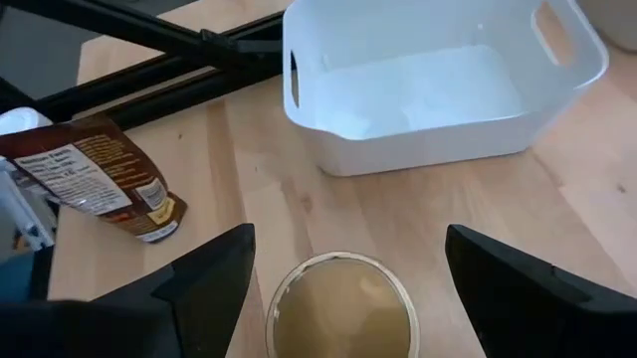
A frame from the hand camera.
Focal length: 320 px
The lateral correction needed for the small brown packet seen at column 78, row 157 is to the left.
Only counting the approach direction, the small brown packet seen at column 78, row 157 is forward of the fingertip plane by 10.3 centimeters.
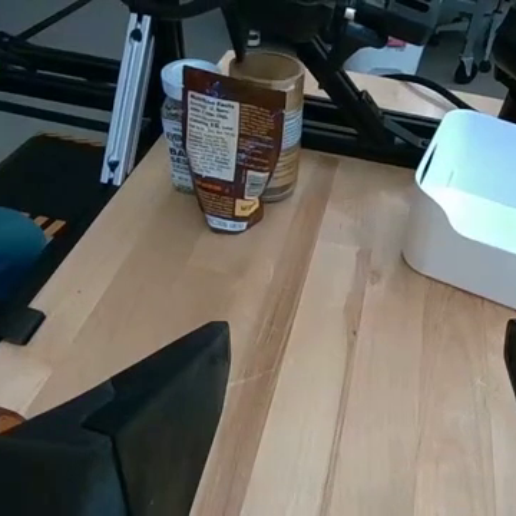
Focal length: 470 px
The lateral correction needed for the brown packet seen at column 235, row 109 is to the left.
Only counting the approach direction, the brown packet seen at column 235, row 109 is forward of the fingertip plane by 25.3 centimeters.
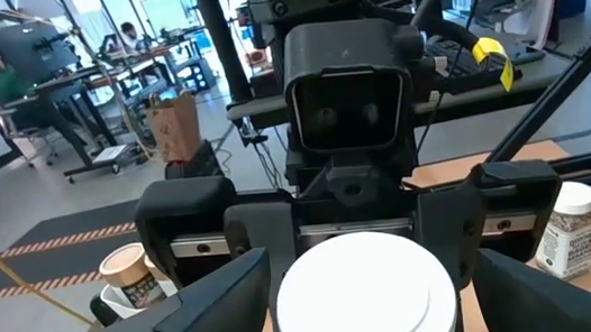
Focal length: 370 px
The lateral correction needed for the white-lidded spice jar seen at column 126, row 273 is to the left.
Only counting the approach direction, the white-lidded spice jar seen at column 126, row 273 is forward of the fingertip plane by 29.0 centimeters.
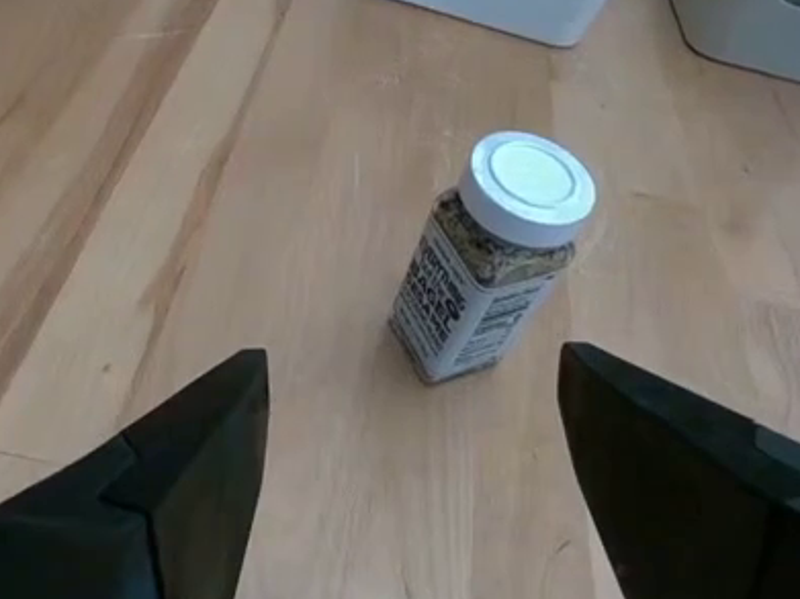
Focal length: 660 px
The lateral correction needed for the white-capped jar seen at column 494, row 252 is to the right.
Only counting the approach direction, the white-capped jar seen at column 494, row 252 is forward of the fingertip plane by 12.0 centimeters.
